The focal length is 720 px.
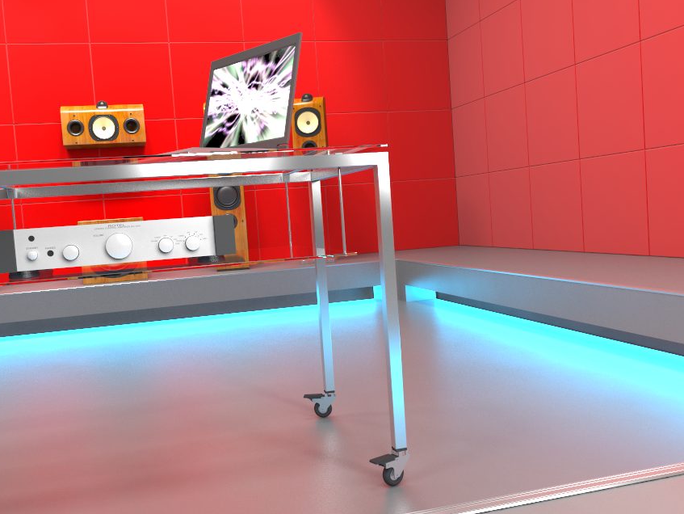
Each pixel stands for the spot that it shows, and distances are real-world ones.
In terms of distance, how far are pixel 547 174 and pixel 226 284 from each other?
1.95 meters

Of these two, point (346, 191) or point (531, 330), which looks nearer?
point (531, 330)

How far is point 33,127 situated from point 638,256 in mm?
3597

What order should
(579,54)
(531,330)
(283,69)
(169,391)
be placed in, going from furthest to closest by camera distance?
(579,54), (531,330), (169,391), (283,69)

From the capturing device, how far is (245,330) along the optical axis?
11.7 ft

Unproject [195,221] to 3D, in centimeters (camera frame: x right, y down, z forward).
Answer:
(-28, -7, 137)

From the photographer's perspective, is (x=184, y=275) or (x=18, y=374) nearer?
(x=18, y=374)

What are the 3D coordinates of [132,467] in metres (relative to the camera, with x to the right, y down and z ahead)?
(-0.49, 0.49, 1.66)

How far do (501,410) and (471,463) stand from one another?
413 mm

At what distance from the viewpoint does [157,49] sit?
4.66 m

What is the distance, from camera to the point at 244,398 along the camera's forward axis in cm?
225

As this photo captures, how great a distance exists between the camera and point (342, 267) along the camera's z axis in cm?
426

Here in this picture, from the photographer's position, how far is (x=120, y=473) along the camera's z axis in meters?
1.62

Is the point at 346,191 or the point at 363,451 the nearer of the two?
the point at 363,451

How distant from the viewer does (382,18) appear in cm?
510

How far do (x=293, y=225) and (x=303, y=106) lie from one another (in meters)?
0.92

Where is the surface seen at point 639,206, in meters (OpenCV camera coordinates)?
(1.42, -0.24, 3.47)

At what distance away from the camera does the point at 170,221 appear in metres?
1.35

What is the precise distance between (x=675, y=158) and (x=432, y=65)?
2.36m

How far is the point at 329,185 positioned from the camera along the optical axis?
504cm

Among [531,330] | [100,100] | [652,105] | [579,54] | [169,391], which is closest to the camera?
[169,391]

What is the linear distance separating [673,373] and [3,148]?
13.0ft

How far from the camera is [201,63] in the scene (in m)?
4.74
